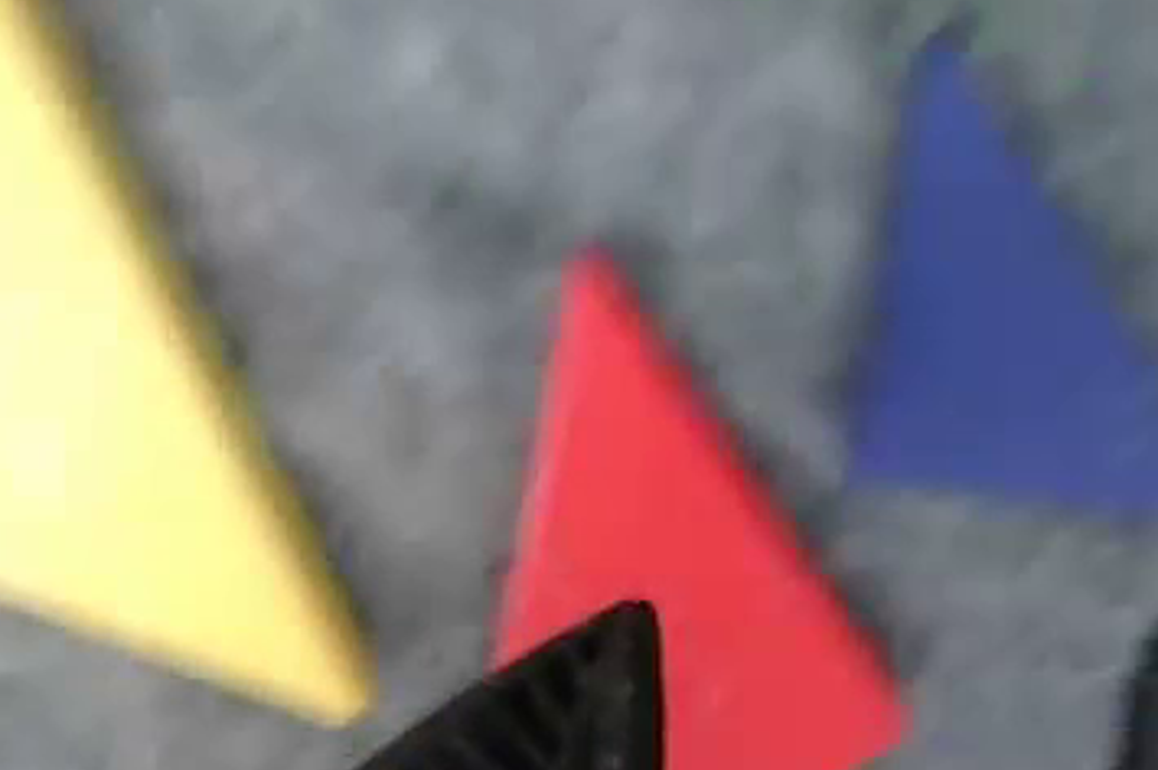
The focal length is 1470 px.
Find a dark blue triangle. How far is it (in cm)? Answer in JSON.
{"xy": [1009, 383], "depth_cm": 16.0}
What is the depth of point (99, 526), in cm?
15.6
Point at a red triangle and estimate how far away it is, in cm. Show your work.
Pixel: (647, 507)
Edges: (499, 641), (761, 489)
Apparent span = √((761 - 499)² + (641 - 489)²) = 303 px
True span ≈ 3.4 cm
Distance = focal length · true span / apparent span = 1470 · 3.4 / 303 = 16.5 cm
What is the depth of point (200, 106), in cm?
15.2
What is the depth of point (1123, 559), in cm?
17.9
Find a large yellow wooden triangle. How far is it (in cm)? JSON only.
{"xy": [1, 409], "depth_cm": 15.2}
